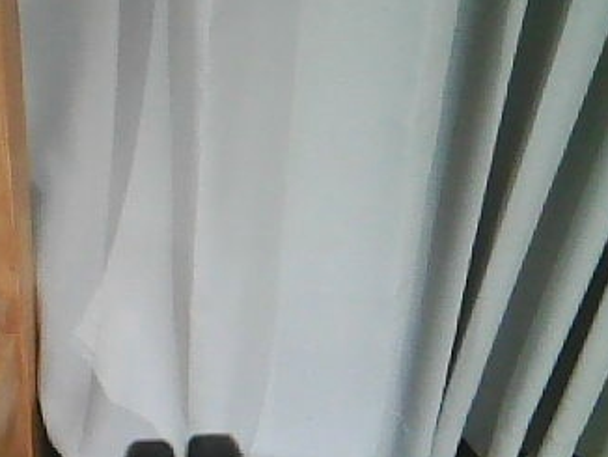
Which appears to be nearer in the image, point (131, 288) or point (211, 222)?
point (211, 222)

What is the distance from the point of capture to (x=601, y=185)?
1097 mm

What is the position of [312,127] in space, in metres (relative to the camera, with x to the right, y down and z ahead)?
(0.008, -0.101, 0.939)

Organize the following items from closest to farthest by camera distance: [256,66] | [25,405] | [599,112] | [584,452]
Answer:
[256,66]
[25,405]
[599,112]
[584,452]

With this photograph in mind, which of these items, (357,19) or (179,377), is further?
(179,377)

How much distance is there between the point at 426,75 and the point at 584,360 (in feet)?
1.62

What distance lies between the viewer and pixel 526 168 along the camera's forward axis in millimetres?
1074

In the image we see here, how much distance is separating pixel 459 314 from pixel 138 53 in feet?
1.77

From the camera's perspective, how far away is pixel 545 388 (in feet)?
4.23

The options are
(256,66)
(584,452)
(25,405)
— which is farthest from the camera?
(584,452)

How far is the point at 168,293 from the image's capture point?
99.3 cm

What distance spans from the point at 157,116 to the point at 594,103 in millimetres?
497

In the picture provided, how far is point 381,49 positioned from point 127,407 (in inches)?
18.73

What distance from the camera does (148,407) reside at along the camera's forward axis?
1.03m

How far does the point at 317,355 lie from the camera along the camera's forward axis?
3.415 feet

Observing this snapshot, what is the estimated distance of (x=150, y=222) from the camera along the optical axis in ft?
3.19

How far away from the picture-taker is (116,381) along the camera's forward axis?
3.342 feet

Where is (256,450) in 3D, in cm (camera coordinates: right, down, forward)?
(-5.5, 26.2, 108.3)

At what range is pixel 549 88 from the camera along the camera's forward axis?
3.355 ft

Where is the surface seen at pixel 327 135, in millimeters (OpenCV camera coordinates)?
(23, -93, 942)

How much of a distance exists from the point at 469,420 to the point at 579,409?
16.4 centimetres

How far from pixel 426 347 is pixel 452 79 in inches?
14.76

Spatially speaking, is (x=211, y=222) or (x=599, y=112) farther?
(x=599, y=112)
